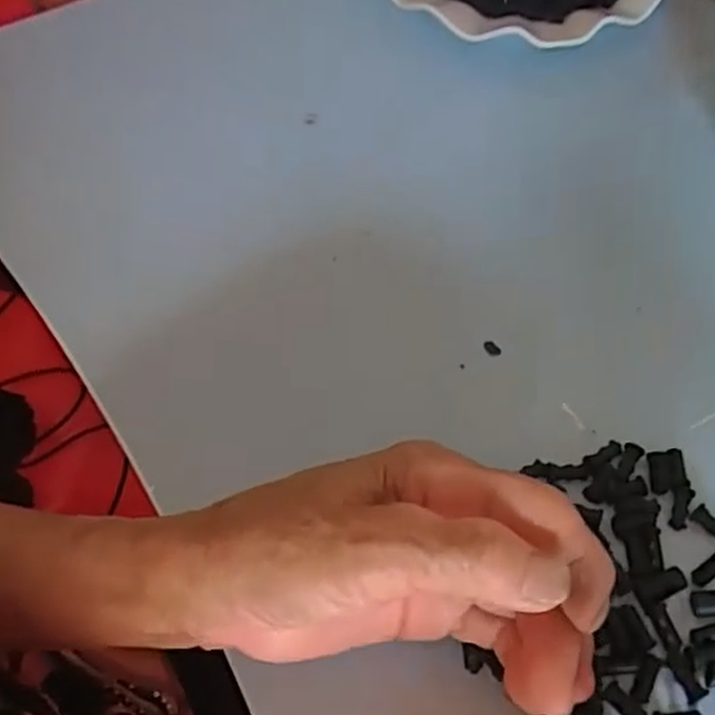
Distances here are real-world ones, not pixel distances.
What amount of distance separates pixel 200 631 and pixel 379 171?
0.331 m

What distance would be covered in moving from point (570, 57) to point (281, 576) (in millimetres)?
315

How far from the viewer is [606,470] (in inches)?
11.57

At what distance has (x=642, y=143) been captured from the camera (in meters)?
0.391

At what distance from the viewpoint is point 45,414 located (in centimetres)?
62.7

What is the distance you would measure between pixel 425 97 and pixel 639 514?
277 millimetres

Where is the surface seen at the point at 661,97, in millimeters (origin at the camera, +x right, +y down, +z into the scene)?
(157, -134, 389)

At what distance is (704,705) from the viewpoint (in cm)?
24.7

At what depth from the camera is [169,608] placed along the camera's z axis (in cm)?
23.6

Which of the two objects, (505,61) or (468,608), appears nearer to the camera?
(468,608)

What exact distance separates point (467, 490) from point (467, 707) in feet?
0.279

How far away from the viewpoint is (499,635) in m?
0.247

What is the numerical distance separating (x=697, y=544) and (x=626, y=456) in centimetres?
4.2

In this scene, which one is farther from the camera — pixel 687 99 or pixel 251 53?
pixel 251 53

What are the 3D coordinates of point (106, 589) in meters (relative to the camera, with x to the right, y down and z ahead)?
(-0.079, 0.074, 0.252)

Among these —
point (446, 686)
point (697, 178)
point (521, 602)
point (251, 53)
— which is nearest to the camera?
point (521, 602)

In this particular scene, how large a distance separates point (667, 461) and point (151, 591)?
0.195 metres

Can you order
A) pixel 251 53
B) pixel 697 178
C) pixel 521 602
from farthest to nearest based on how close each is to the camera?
pixel 251 53 > pixel 697 178 > pixel 521 602

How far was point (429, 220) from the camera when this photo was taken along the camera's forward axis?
489 millimetres

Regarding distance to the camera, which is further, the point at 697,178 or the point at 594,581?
the point at 697,178

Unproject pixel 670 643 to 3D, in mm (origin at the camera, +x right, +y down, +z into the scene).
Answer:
(111, 101, 260)

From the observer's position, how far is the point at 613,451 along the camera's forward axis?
0.298m

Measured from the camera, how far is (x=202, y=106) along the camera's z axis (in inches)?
20.01
